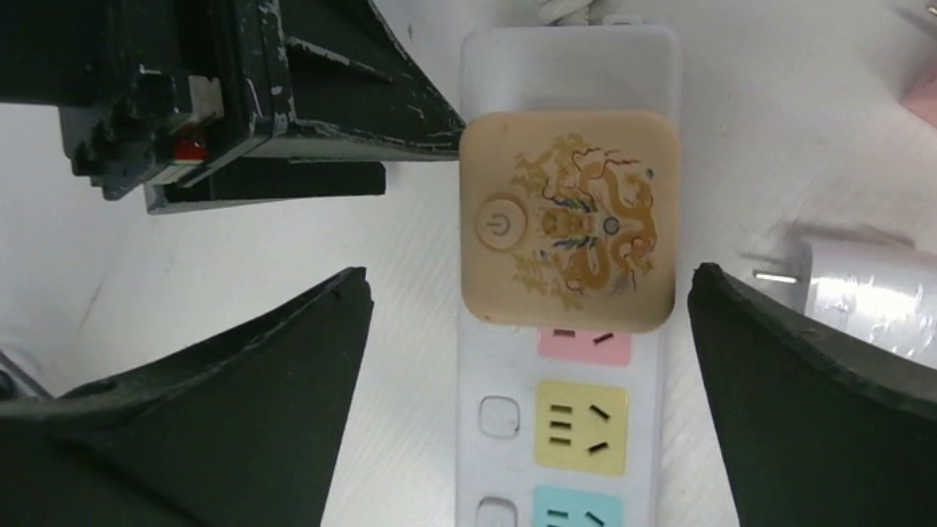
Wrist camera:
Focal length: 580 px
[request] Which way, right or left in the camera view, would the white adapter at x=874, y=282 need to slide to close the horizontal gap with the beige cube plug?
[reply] left
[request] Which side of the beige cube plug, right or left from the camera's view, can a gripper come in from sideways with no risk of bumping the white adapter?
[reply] left
